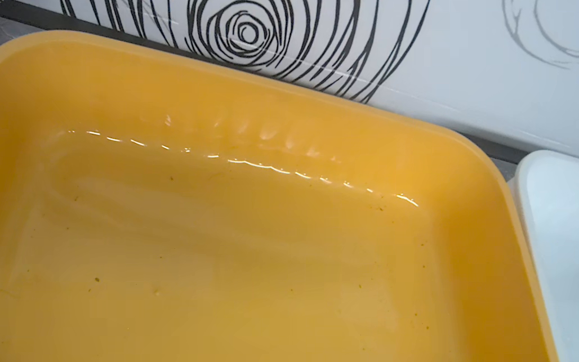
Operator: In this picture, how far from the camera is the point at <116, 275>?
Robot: roughly 22.7 cm
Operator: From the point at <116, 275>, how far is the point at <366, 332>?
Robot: roughly 18.0 cm
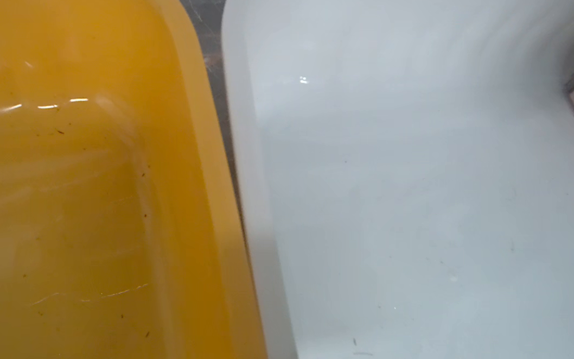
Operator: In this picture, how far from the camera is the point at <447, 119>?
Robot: roughly 22.1 cm
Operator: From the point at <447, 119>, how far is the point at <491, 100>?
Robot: roughly 3.3 cm
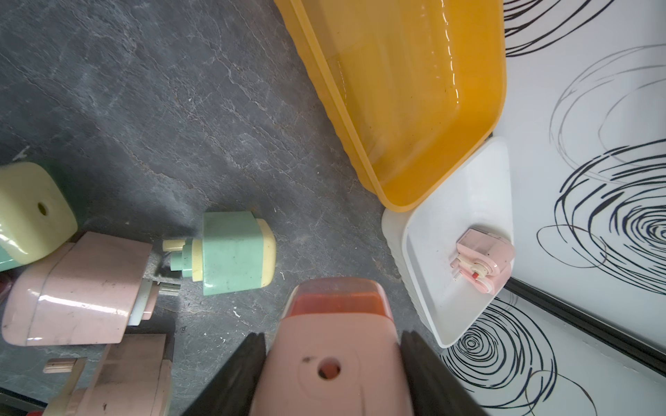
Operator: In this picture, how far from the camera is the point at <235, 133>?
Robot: roughly 24.7 cm
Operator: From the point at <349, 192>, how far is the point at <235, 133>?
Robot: roughly 16.6 cm
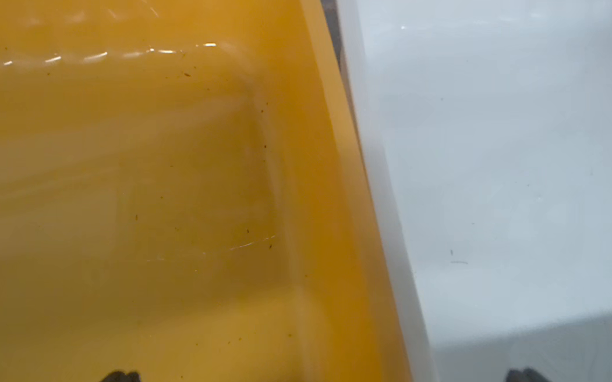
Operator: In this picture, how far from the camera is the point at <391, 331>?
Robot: roughly 11.7 cm
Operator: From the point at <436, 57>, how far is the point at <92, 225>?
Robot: roughly 19.7 cm
